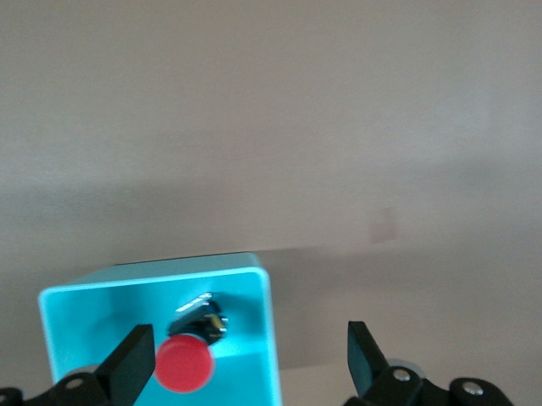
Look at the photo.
Q1. Which is farther from the spot the photo was taken from, the spot at (434, 315) or the spot at (201, 348)?
A1. Probably the spot at (434, 315).

Q2. Estimate depth: the red button. Report lengths in inches.
A2. It's about 8 inches away.

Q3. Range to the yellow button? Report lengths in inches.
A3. This image doesn't seem to have a yellow button in it.

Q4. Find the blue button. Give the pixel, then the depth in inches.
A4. I don't see any blue button in this image.

